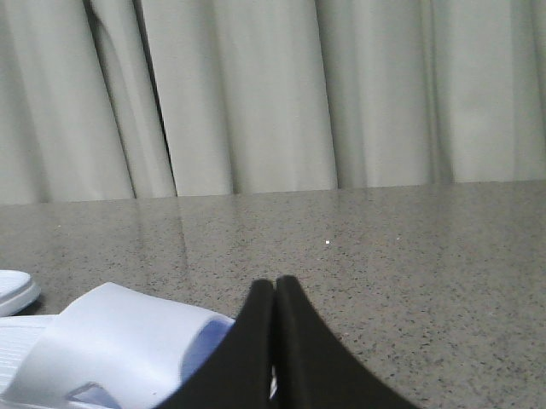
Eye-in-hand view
- Checking: how far is the spot at (409,86) from my camera right now?
- ~59.5 centimeters.
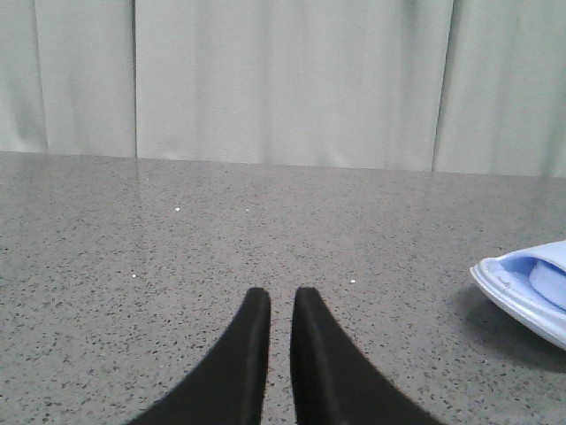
- Checking: how far is the spot at (272,79) from my camera right now?
- ~61.6 centimeters.
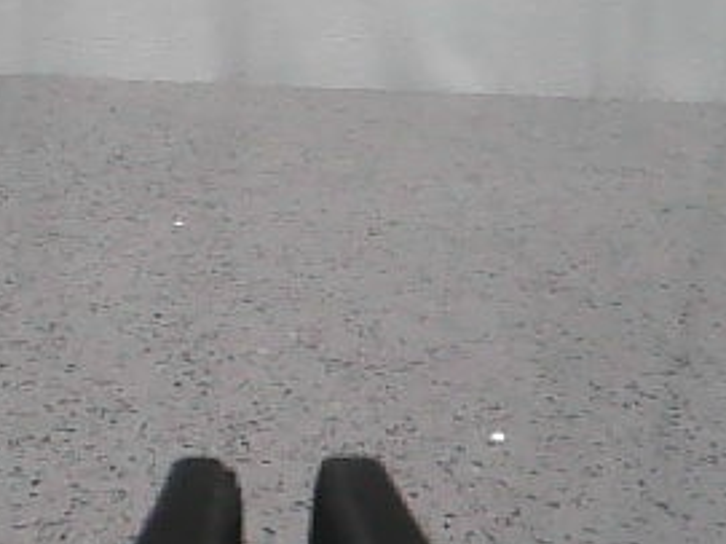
- Checking: how far is the spot at (360,486) from my camera right now?
- ~10.7 centimeters.
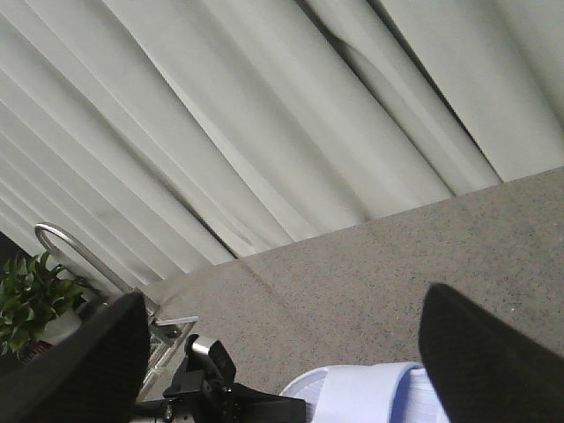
- Checking: how far is the spot at (285,59) from my camera right now?
- ~64.1 centimeters.
